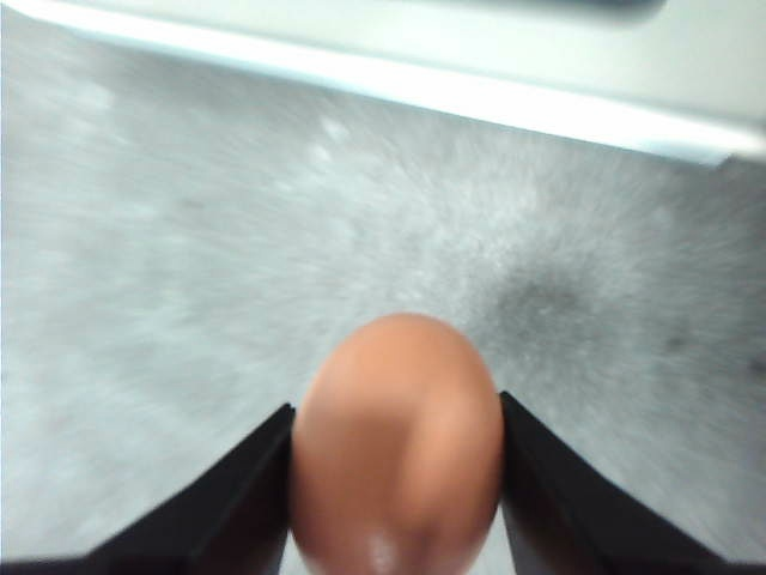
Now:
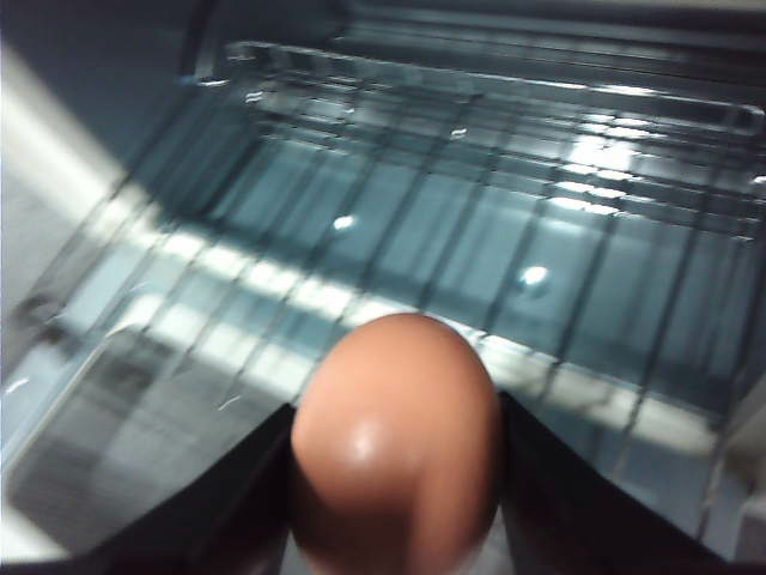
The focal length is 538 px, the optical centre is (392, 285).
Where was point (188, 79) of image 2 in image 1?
out of view
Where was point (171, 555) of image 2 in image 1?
on the gripper
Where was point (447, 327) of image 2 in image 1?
moved
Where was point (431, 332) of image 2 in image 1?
moved
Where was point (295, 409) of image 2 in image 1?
on the gripper
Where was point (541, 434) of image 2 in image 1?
on the gripper
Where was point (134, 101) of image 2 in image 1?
out of view
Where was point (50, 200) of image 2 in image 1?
out of view
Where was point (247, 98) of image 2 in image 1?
out of view
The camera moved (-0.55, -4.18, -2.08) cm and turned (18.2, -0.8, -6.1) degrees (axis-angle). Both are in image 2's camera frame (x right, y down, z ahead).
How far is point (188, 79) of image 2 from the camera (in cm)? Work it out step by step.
Same point in image 1: out of view, so can't triangulate
Depth by eye ≈ 27.7 cm
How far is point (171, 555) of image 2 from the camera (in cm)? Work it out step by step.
Same point in image 1: it moves with the camera, so can't triangulate
Depth by eye ≈ 6.8 cm
